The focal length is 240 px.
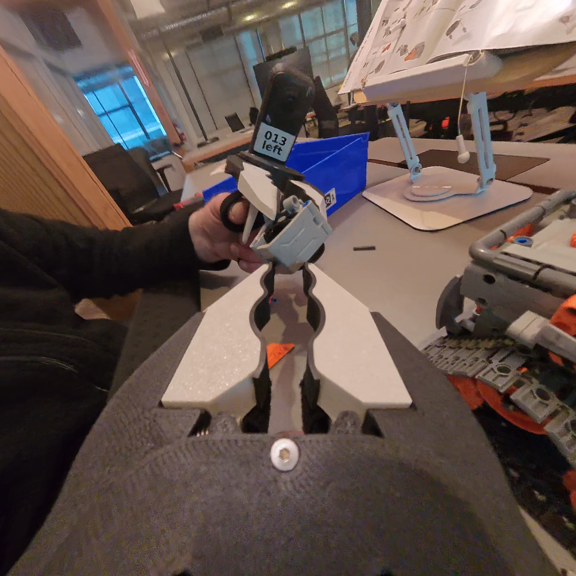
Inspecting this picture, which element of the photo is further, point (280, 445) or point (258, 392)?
point (258, 392)

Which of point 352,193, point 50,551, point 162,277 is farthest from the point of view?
point 352,193

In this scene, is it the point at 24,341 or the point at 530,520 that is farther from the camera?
the point at 24,341

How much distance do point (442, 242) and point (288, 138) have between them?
9.10 inches

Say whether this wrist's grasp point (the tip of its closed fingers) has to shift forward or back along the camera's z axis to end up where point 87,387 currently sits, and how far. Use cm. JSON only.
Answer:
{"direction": "forward", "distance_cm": 9.7}

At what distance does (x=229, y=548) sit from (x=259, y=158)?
274 mm

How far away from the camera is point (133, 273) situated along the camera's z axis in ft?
1.20

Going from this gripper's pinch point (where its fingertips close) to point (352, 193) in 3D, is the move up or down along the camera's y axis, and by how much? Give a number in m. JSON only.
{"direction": "up", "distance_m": 0.181}

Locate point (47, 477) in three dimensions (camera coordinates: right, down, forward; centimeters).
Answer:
(-19.7, 15.5, 19.7)

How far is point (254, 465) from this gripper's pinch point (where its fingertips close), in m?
0.12

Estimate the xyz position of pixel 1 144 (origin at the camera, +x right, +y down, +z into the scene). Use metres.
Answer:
(-0.584, -0.292, 0.492)

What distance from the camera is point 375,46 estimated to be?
0.41 meters

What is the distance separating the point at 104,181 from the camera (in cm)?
209.6

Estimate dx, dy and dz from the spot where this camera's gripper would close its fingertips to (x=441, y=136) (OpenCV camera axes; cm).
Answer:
(140.3, -136.7, 205.9)

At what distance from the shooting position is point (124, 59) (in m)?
4.19

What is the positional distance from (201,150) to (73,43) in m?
4.46

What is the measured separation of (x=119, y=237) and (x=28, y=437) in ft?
0.85

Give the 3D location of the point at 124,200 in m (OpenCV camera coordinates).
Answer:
(-1.487, -0.800, 2.204)

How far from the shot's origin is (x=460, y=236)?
0.31 metres

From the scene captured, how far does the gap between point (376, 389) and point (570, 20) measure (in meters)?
0.32

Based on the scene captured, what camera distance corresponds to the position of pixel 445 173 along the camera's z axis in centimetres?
45.7

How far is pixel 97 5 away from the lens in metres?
3.74

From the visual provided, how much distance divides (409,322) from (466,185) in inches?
12.27

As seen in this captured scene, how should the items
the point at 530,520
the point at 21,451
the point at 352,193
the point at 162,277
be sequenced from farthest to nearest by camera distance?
the point at 352,193 > the point at 162,277 > the point at 21,451 > the point at 530,520

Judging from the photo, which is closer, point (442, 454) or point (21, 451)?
point (442, 454)

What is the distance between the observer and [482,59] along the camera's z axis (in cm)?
23.0

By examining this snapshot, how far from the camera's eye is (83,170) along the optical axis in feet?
2.08
